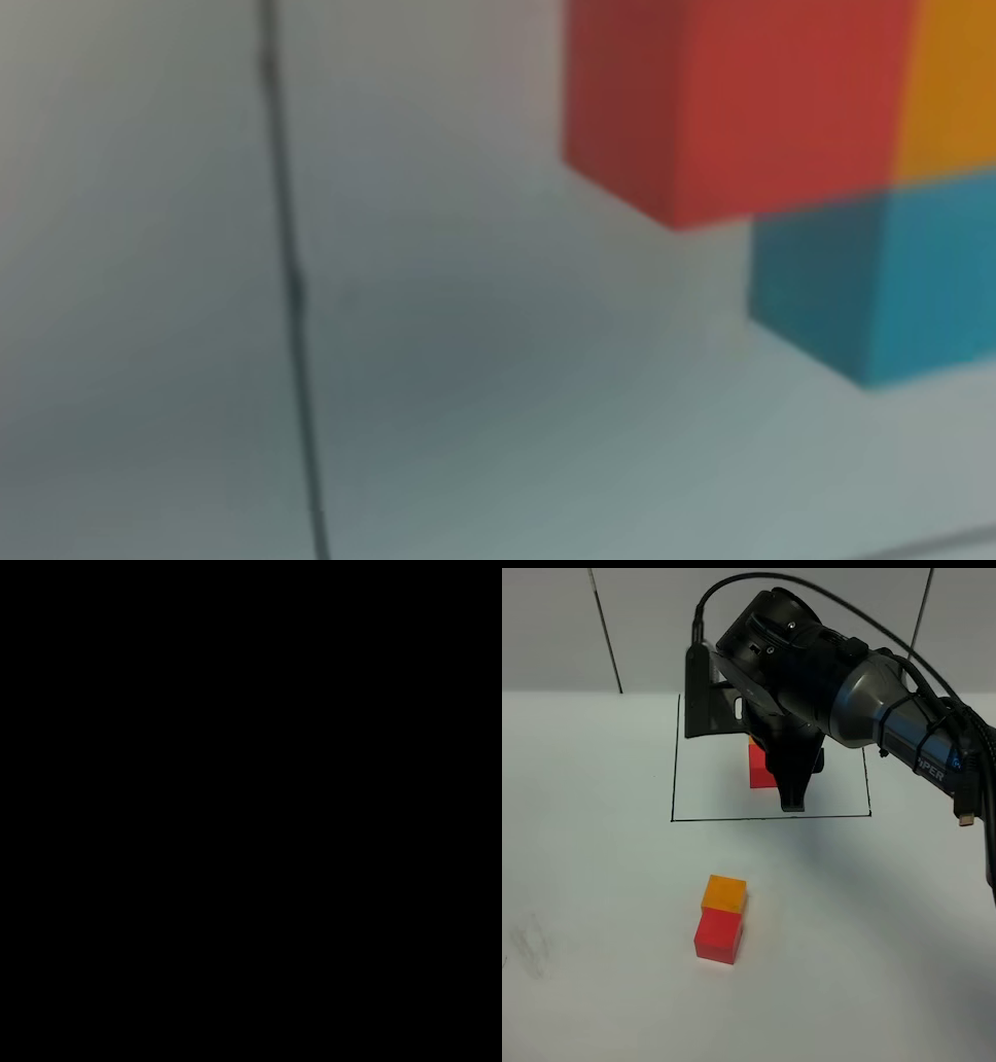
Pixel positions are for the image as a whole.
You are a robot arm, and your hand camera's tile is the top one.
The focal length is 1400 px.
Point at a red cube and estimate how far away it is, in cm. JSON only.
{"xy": [736, 66], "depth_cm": 20.6}
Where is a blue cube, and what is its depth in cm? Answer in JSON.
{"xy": [922, 264], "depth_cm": 24.2}
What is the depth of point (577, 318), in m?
0.25
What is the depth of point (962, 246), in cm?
24.2
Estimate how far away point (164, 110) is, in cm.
20.4
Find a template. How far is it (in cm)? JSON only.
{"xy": [502, 428], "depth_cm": 25.3}
